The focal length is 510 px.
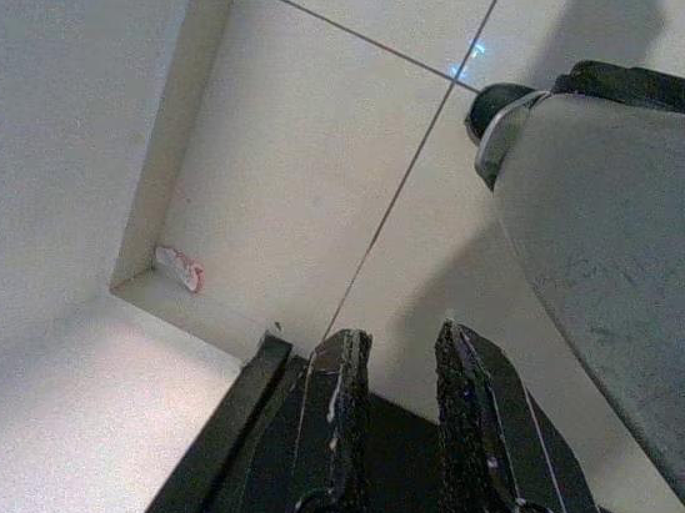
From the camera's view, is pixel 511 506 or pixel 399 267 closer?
pixel 511 506

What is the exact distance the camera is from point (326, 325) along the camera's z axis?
680 mm

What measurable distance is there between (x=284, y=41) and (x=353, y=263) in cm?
28.0

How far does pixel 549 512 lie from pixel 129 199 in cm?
57.8

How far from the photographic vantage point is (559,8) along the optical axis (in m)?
0.524

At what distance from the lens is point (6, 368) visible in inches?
18.40

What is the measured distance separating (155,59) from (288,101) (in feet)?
0.549

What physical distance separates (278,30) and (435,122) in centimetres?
21.3

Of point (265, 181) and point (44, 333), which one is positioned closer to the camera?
point (44, 333)

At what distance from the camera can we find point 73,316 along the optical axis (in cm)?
56.5

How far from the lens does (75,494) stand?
15.68 inches

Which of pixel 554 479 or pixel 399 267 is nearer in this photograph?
pixel 554 479

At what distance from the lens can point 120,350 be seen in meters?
0.561

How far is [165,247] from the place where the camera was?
27.27 inches

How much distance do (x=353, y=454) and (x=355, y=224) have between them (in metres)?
0.563

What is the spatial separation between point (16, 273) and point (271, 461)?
0.462 metres

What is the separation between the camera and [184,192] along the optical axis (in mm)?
665

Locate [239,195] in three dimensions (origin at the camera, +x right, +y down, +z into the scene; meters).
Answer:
(-0.134, -0.079, 0.651)

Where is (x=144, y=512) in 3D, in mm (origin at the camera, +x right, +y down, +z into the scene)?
(-159, 206, 398)

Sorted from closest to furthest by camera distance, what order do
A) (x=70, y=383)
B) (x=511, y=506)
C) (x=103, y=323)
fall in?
(x=511, y=506) < (x=70, y=383) < (x=103, y=323)

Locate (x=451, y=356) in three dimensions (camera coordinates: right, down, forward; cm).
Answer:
(2.1, 1.9, 9.7)

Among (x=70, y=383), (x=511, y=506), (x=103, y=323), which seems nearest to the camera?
(x=511, y=506)

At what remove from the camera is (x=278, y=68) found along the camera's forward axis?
1.961 ft
